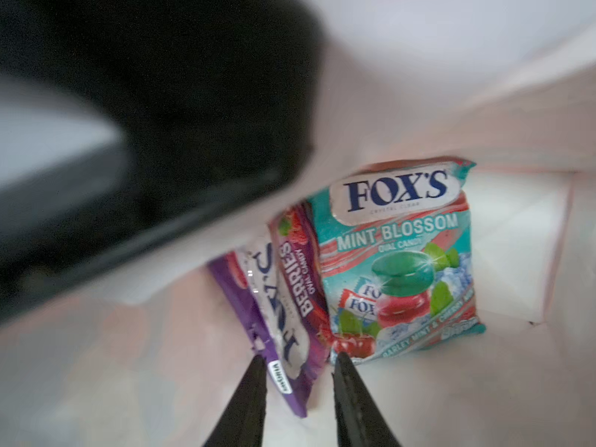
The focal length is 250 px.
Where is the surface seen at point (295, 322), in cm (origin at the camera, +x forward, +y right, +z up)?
(15.0, -0.1, -5.5)

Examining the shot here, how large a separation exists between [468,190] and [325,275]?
106 millimetres

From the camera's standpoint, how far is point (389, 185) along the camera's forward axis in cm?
14.3

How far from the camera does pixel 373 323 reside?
15.5 cm

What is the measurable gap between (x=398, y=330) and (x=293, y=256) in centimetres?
7.8

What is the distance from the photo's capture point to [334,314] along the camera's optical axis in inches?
6.22

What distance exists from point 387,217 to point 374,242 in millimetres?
16

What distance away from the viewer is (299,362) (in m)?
0.147

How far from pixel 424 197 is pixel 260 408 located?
12.6cm

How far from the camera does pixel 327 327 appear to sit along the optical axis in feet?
0.534

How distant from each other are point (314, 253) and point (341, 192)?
4.2cm

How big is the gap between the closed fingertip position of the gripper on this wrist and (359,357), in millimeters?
82

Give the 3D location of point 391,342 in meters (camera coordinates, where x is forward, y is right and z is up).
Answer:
(0.159, 0.060, -0.071)

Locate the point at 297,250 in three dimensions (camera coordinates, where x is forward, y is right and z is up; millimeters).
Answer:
(157, 0, -16)

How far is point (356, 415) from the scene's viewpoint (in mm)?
65

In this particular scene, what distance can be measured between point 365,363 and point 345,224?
0.090 metres

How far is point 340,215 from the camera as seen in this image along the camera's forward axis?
151mm

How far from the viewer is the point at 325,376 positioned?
15.9cm

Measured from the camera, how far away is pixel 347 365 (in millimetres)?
84

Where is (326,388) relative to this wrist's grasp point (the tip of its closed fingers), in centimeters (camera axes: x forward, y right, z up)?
(6.1, 1.7, -4.6)

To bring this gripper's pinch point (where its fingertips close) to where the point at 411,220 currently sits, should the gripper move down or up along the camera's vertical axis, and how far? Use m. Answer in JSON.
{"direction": "up", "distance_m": 0.052}
